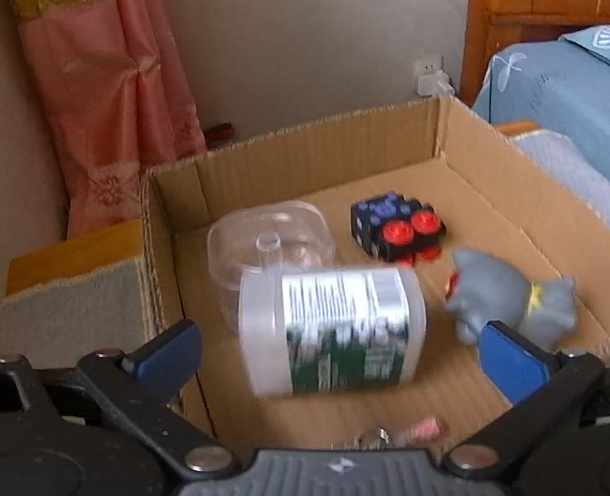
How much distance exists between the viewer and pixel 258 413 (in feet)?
0.772

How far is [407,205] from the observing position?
306mm

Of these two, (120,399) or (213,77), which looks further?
(213,77)

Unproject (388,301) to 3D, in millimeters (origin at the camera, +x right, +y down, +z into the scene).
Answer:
(37, 24, 200)

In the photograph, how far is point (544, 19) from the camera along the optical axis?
0.857 m

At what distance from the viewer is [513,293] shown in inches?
8.84

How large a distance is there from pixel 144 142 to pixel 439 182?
0.492 meters

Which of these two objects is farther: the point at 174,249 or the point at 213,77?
the point at 213,77

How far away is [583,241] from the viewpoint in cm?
24.7

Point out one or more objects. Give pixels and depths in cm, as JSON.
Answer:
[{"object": "white bottle", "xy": [331, 333], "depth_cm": 19.5}, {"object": "cardboard box", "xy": [498, 151], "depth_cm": 31.0}]

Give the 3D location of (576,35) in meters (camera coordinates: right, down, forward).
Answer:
(0.652, -0.510, 0.860)

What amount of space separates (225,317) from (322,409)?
81mm

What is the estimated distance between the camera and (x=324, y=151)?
34.9 cm

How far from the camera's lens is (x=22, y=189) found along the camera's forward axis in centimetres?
52.4

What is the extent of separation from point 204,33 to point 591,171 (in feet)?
2.711

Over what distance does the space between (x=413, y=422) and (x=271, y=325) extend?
9.7cm

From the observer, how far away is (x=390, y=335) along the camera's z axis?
197mm

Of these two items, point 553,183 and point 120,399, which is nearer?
point 120,399
